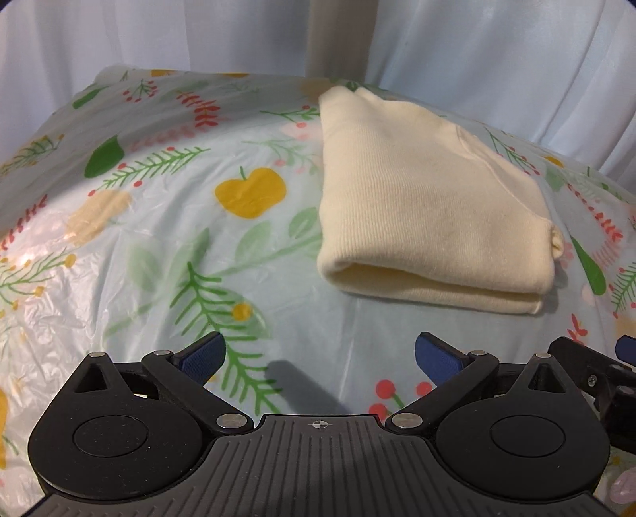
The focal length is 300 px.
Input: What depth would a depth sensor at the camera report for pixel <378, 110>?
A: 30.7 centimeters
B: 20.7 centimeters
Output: A: 30.7 centimeters
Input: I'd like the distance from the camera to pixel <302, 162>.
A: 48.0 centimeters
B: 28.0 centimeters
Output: B: 28.0 centimeters
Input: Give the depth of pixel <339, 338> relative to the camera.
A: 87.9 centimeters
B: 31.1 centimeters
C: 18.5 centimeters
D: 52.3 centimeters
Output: C: 18.5 centimeters
